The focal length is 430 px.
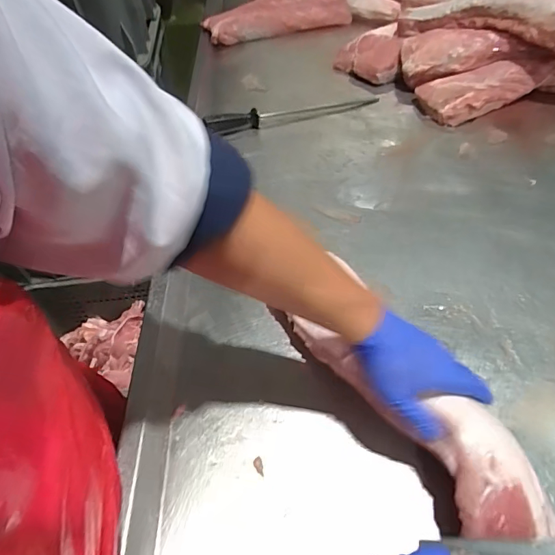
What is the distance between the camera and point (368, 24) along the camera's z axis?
1.315 m

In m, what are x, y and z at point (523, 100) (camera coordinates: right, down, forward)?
(0.567, -0.405, 0.989)

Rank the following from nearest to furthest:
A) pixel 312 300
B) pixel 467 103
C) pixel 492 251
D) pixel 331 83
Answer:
pixel 312 300
pixel 492 251
pixel 467 103
pixel 331 83

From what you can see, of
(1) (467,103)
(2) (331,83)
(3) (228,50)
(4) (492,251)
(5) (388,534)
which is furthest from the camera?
(3) (228,50)

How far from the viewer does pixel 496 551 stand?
1.115ft

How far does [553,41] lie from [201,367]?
3.229 ft

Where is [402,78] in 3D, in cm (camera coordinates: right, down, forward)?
(29.8, -47.2, 103.2)

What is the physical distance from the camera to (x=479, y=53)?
0.991 m

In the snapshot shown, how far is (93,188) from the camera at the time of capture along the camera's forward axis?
0.863ft

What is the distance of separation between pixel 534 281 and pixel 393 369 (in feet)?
1.154

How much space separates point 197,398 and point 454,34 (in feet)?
3.342

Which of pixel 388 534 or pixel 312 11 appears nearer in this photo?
pixel 388 534

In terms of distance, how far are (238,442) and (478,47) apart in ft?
3.295

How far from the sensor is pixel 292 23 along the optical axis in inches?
51.80

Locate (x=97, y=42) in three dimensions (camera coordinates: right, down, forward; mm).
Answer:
(-112, -146, 278)

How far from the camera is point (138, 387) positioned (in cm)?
51.9

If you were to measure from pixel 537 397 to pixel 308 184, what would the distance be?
51.4cm

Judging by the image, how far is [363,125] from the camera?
939 mm

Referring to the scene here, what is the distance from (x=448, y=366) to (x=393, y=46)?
91.6 centimetres

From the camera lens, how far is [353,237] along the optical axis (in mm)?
711

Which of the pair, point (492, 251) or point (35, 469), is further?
point (492, 251)

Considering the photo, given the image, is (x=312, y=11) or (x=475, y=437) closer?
(x=475, y=437)

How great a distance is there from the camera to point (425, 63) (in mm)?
1006
